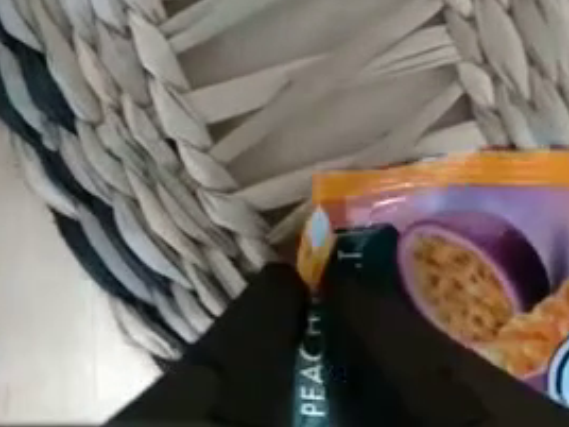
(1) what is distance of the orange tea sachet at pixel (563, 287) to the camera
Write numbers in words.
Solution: ninety-one millimetres
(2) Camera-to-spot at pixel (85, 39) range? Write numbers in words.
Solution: seventy-seven millimetres
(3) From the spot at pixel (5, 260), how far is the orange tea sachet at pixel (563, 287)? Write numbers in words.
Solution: seventy-five millimetres
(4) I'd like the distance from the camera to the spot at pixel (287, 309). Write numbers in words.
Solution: eighty-eight millimetres
